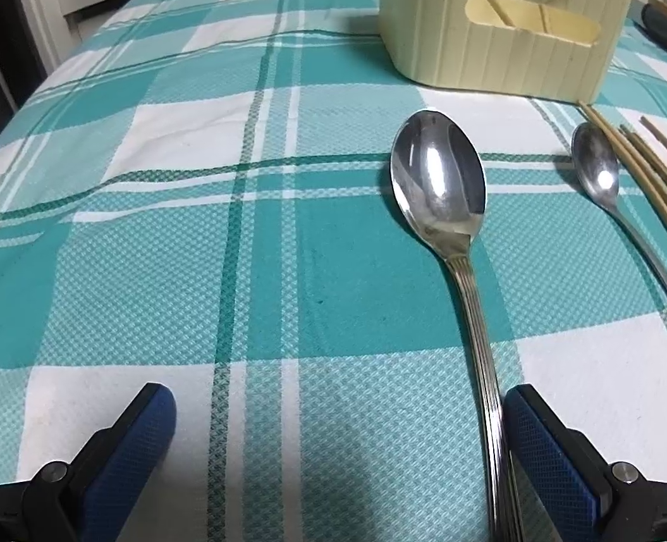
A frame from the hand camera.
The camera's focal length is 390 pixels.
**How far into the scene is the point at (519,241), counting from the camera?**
about 14.7 centimeters

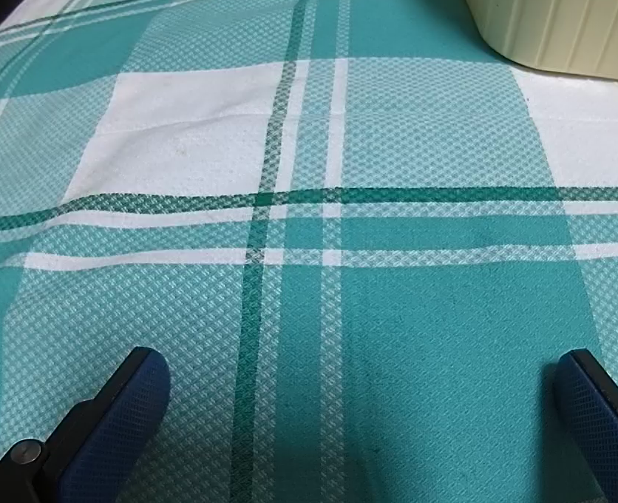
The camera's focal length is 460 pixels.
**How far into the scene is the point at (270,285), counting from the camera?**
about 12.7 centimeters

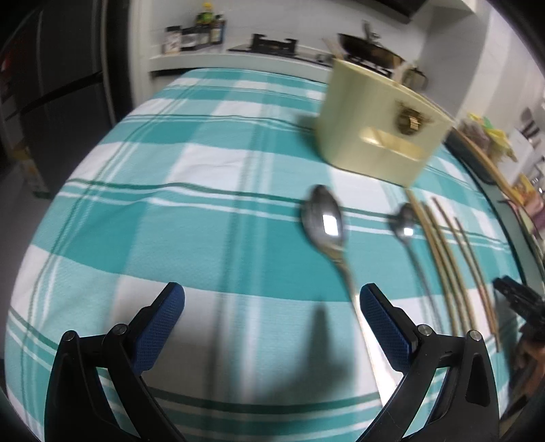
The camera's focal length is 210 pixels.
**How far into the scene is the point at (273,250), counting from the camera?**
about 16.3 centimeters

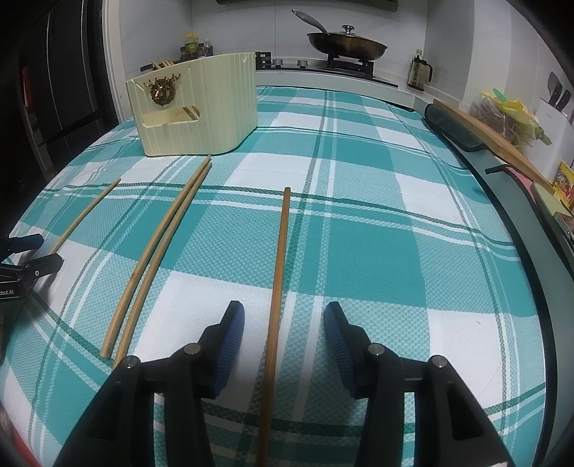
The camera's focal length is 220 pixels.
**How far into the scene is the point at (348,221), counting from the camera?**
about 17.2 centimeters

